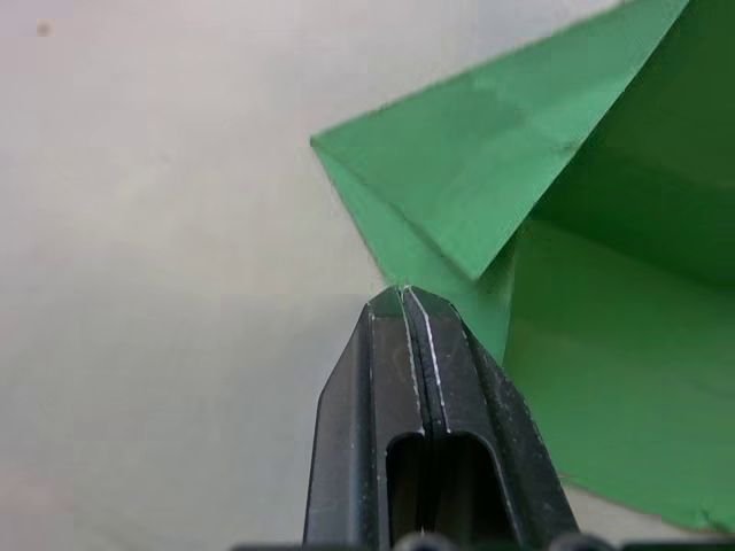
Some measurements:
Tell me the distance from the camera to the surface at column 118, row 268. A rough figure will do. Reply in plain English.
101 millimetres, roughly.
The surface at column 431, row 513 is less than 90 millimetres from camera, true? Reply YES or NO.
YES
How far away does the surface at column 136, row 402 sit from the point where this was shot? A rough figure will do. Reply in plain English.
That's 90 millimetres.
